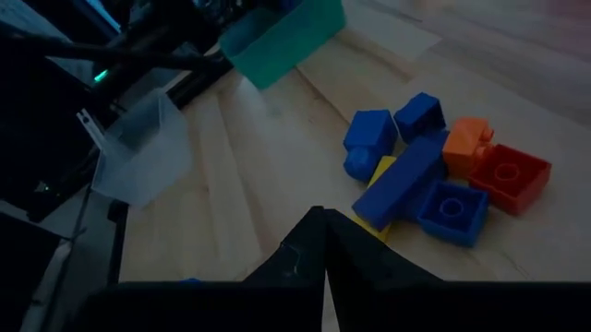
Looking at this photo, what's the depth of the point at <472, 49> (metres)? 0.287
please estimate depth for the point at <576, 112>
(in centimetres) 20.4
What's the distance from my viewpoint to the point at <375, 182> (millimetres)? 222
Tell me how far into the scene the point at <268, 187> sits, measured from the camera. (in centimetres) 32.2
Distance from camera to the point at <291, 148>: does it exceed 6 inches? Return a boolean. true
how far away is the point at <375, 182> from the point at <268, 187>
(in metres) 0.134
